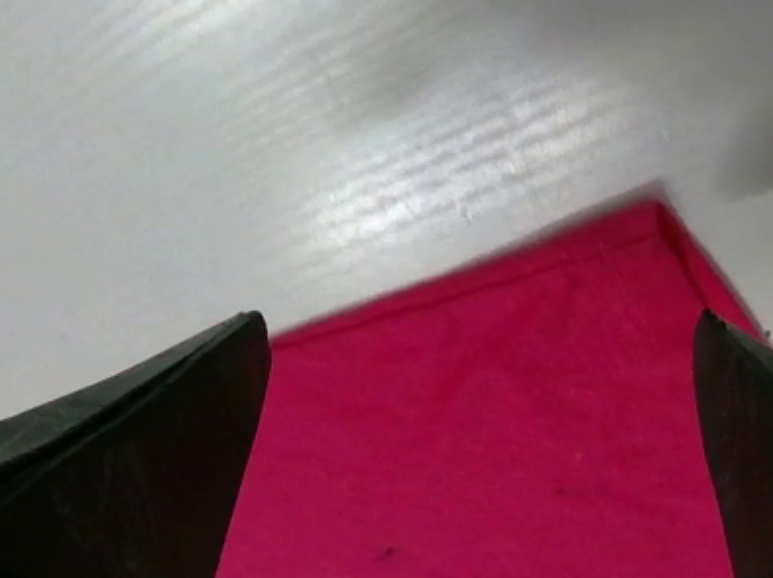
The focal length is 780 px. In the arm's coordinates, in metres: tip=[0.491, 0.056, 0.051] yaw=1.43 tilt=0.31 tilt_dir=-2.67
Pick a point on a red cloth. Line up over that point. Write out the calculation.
Red cloth: at (476, 527)
Where the gripper would land: (513, 222)
Error right in the picture ≈ -0.012 m
Error up in the picture ≈ -0.123 m
Picture right, in the arm's axes = (cos(yaw), sin(yaw)) = (cos(1.43), sin(1.43)) = (0.140, 0.990)
Picture up, in the arm's axes = (-sin(yaw), cos(yaw)) = (-0.990, 0.140)
Move = error right * picture right + error up * picture up = -0.012 * (0.140, 0.990) + (-0.123) * (-0.990, 0.140) = (0.120, -0.029) m
New position = tip + move = (0.491, 0.056) + (0.120, -0.029) = (0.611, 0.027) m
Distance to move = sqrt(0.120^2 + (-0.029)^2) = 0.123 m
Lined up already (within 0.02 m)? 0.123 >= 0.02, so no
